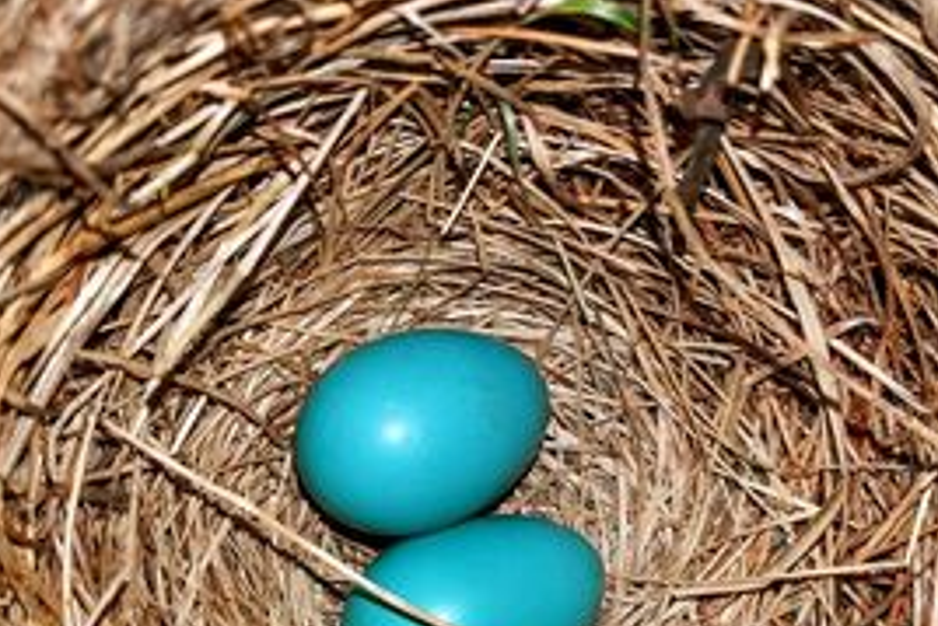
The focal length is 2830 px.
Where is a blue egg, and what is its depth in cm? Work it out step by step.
Location: (421, 431)
Opposite edges: (299, 473), (544, 386)
Size in the image = √((544 - 299)² + (473 - 386)²) = 260 px
Physical size ≈ 2.8 cm
Depth = focal length · physical size / size in the image = 2830 · 2.8 / 260 = 30.5 cm
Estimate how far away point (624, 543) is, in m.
0.333
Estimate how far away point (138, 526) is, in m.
0.304
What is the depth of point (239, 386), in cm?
31.9
